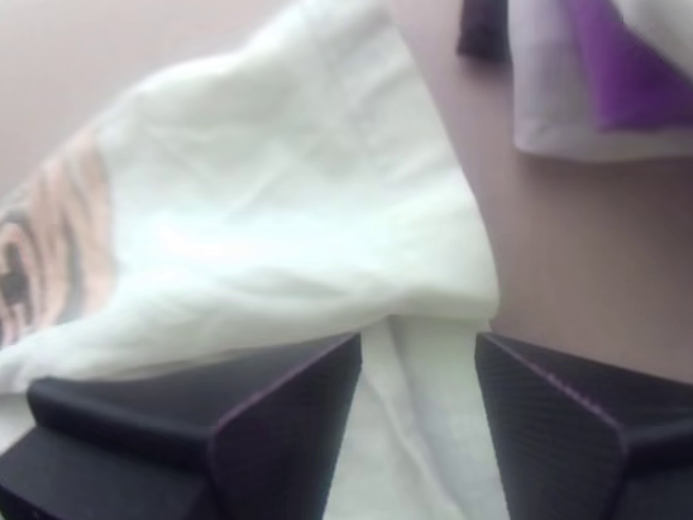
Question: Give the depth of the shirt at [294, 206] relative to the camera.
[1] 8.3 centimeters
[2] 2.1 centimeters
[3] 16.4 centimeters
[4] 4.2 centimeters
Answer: 3

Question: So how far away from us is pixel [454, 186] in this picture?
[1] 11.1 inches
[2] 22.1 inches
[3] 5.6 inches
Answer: 3

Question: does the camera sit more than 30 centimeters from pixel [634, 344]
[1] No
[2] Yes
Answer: 1

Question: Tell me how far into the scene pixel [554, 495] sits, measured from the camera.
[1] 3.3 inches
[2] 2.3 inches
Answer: 2

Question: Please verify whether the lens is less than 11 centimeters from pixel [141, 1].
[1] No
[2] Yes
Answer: 1

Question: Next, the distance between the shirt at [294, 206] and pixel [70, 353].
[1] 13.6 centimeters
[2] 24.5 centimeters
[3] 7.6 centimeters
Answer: 1

